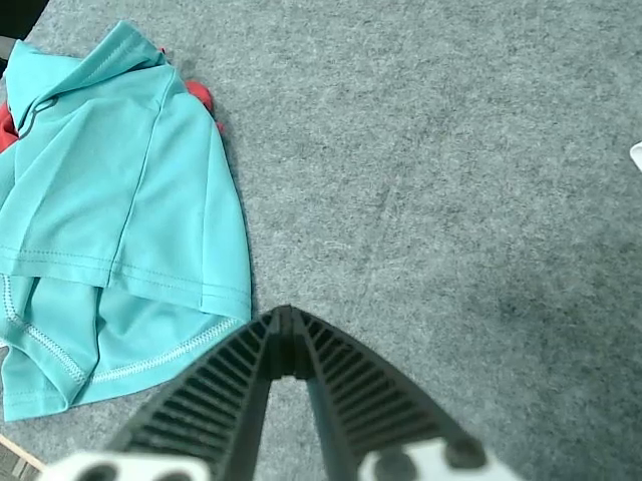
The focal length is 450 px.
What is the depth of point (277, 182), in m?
0.31
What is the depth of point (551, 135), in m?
0.27
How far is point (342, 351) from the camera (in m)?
0.11
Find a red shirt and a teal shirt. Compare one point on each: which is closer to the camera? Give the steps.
Red shirt: pixel (201, 95), depth ≈ 33.4 cm
Teal shirt: pixel (111, 209), depth ≈ 29.6 cm
Comparison: 29.6 < 33.4
Answer: teal shirt
